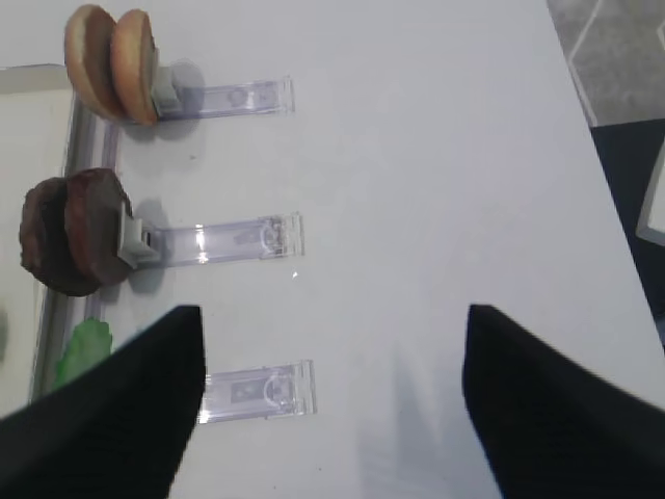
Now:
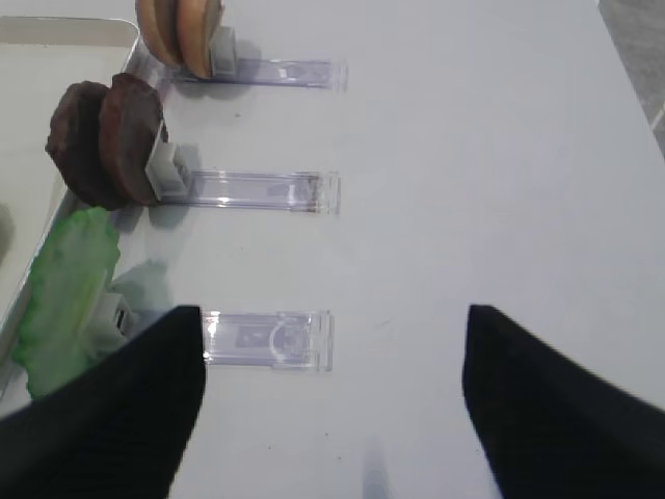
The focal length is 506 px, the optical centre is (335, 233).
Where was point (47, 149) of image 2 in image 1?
[23, 265]
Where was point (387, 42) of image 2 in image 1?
[328, 45]
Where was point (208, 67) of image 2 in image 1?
[153, 115]
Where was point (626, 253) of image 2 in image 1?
[562, 260]
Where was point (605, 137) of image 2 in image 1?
[544, 136]
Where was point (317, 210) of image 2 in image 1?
[284, 254]
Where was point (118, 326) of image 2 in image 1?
hidden
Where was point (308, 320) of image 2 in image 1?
[291, 370]
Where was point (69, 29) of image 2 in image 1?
[1, 80]
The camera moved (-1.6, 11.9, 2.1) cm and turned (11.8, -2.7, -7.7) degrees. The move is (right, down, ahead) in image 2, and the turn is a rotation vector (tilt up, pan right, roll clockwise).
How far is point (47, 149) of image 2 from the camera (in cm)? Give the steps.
Match in image 1: (23, 265)
Lens distortion: small
With the camera's turn undone = (23, 265) rotated by (-11.8, 2.7, 7.7) degrees = (39, 329)
Parallax in y = 329 - 149 = 180 px
Pixels from centre = 329 - 233 = 96 px
Depth = (focal length * move down - pixels from centre * move ahead) / parallax = (506 * 11.9 - 96 * 2.1) / 180 = (6021.4 - 201.6) / 180 = 5819.8 / 180 = 32.3 cm
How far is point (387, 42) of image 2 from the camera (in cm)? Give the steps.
Match in image 1: (328, 45)
Lens distortion: small
With the camera's turn undone = (328, 45) rotated by (-11.8, 2.7, 7.7) degrees = (369, 158)
Parallax in y = 158 - 42 = 116 px
Pixels from centre = 158 - 233 = -75 px
Depth = (focal length * move down - pixels from centre * move ahead) / parallax = (506 * 11.9 - (-75) * 2.1) / 116 = (6021.4 - (-157.5)) / 116 = 6178.9 / 116 = 53.3 cm
